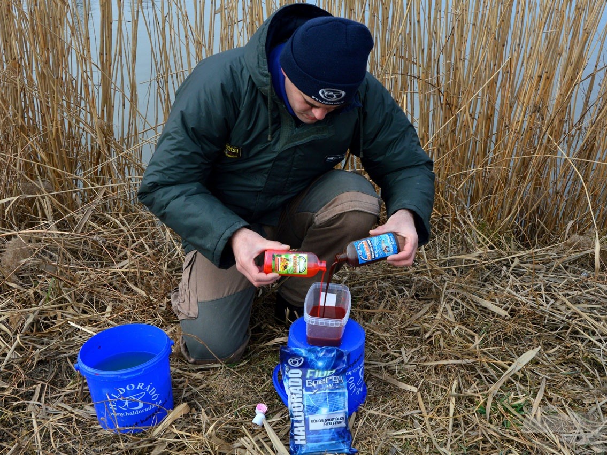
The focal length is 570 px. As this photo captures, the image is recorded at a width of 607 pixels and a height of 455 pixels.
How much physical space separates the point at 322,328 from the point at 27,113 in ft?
5.51

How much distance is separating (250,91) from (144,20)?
41.1 inches

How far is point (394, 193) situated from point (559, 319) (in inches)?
32.5

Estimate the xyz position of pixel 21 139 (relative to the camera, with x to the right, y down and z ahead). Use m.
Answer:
(-1.22, -0.38, 2.45)

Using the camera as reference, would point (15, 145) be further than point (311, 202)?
Yes

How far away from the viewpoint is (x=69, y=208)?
2625 millimetres

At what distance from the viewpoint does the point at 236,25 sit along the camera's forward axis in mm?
2662

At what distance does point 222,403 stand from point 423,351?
0.73 m

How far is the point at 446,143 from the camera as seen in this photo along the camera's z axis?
265 cm

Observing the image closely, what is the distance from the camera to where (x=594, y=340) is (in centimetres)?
203

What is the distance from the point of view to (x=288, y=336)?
1.85 meters

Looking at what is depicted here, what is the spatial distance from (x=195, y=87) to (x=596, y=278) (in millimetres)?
1772

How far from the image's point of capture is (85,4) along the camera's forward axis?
2.44 meters

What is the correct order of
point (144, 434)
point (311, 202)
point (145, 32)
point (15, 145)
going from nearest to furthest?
1. point (144, 434)
2. point (311, 202)
3. point (15, 145)
4. point (145, 32)

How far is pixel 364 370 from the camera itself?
6.36 ft

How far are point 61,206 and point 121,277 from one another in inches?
18.2

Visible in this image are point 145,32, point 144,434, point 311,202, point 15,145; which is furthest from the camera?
point 145,32

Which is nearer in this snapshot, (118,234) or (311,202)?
(311,202)

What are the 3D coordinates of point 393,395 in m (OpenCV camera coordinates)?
(0.30, 0.55, 1.85)

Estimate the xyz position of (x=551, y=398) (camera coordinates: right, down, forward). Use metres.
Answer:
(0.80, 0.55, 1.83)

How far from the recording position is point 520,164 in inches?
101

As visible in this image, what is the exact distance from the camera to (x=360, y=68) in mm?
1609
